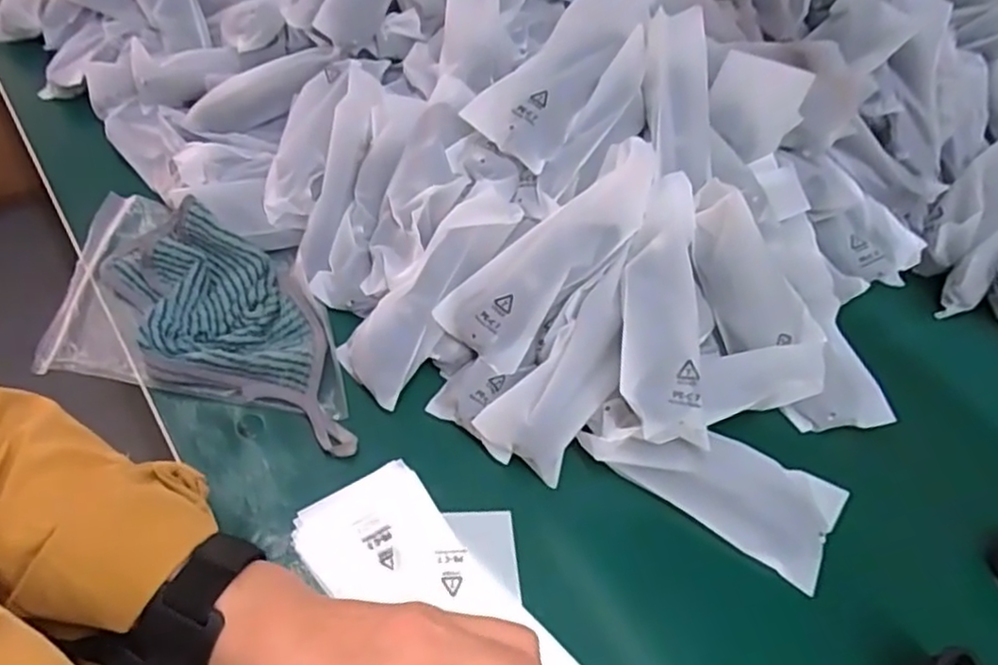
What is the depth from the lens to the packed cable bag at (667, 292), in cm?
38.7
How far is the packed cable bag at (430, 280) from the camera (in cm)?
43.3
